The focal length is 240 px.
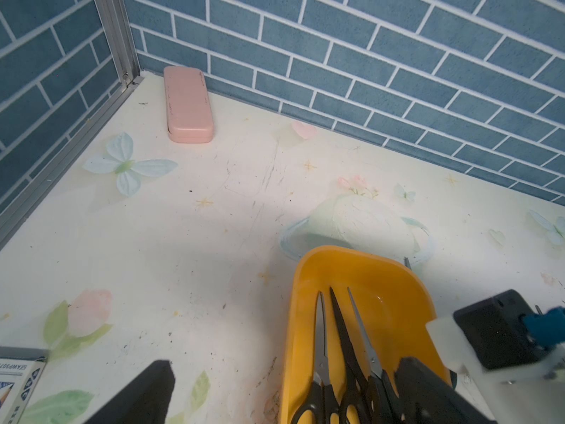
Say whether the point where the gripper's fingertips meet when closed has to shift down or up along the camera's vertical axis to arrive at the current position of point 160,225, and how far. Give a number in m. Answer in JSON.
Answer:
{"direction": "up", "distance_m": 0.038}

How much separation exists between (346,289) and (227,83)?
1.451 ft

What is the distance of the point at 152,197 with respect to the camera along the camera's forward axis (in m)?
0.33

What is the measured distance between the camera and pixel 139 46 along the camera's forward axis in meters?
0.48

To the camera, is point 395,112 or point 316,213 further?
point 395,112

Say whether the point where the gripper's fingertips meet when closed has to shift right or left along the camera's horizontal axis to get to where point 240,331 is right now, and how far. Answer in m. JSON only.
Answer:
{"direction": "left", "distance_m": 0.048}

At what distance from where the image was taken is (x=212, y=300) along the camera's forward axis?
0.27m

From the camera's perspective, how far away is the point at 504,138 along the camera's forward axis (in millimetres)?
490

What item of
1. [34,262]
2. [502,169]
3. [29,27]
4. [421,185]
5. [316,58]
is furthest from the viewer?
[502,169]

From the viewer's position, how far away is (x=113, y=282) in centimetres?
26.3

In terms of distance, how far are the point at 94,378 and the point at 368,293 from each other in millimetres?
313

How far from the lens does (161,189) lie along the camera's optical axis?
0.34 m

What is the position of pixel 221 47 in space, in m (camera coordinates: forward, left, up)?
(0.459, 0.113, 0.285)

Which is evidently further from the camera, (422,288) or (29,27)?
(29,27)

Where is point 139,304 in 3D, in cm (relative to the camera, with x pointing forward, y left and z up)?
(25.7, 15.7, -9.5)

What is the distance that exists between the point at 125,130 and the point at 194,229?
0.20 metres

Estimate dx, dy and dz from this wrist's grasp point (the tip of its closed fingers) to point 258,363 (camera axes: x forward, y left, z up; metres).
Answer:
(0.157, 0.027, -0.099)

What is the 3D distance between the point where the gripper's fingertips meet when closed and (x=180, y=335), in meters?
0.20

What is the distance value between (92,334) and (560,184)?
901mm

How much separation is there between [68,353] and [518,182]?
2.805ft

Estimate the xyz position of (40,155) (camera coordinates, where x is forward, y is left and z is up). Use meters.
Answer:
(0.364, 0.363, 0.079)

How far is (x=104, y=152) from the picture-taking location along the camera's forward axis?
13.98 inches

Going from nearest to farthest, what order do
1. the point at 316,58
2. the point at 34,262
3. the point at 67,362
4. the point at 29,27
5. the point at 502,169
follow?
the point at 67,362
the point at 34,262
the point at 29,27
the point at 316,58
the point at 502,169

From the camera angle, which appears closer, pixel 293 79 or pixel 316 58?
pixel 316 58

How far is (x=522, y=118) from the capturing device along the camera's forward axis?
1.502 ft

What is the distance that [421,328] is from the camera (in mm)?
257

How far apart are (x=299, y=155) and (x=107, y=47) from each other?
39.7 centimetres
